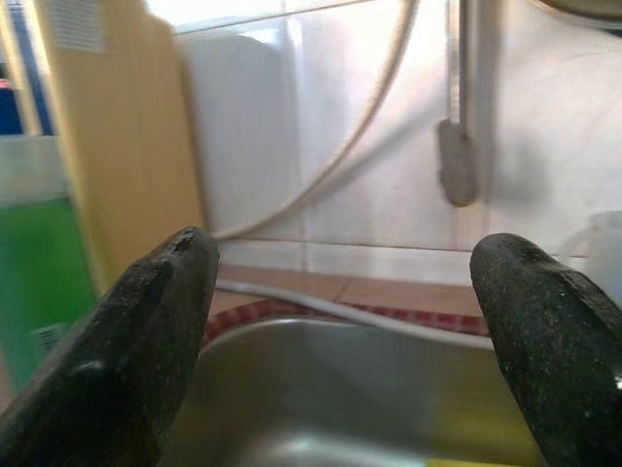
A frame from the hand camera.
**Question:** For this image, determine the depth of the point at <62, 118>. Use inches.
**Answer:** Around 11.1 in.

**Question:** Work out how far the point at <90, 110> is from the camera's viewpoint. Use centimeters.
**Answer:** Maybe 30.0 cm.

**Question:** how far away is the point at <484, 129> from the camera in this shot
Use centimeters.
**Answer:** 34.8 cm, roughly.

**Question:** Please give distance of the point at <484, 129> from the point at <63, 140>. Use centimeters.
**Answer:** 34.2 cm

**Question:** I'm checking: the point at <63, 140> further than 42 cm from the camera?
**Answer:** No

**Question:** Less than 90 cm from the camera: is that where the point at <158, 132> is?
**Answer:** Yes

